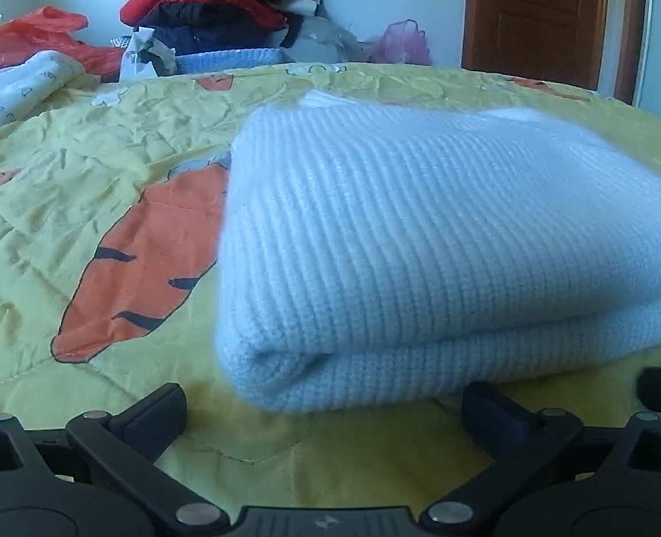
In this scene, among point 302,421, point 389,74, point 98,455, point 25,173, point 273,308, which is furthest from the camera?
point 389,74

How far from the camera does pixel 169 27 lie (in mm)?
1421

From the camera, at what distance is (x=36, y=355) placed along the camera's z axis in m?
0.152

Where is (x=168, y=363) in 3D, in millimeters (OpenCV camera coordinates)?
(-63, 37, 156)

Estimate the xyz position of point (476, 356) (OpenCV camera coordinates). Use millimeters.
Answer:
(48, 28, 132)

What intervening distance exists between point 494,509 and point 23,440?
95mm

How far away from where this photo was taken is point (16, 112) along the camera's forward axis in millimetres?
448

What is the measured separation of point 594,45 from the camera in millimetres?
1939

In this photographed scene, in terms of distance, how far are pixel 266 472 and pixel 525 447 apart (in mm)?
79

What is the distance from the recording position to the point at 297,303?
11.6 cm

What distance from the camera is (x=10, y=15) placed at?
5.536 feet

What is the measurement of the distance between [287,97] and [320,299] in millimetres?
436

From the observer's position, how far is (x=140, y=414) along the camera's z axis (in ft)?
0.335

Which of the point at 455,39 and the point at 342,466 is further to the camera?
the point at 455,39

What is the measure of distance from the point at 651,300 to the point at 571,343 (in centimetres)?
4.5

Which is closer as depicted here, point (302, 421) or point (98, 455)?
point (98, 455)

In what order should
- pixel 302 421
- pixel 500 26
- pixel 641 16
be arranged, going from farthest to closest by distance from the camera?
pixel 500 26 > pixel 641 16 > pixel 302 421

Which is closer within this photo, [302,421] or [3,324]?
[302,421]

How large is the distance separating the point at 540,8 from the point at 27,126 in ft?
8.135

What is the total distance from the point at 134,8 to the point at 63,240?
183.3 centimetres

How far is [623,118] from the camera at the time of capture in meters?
0.529

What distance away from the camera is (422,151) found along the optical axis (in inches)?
6.57

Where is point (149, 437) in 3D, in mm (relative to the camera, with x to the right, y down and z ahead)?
(-50, 46, 104)
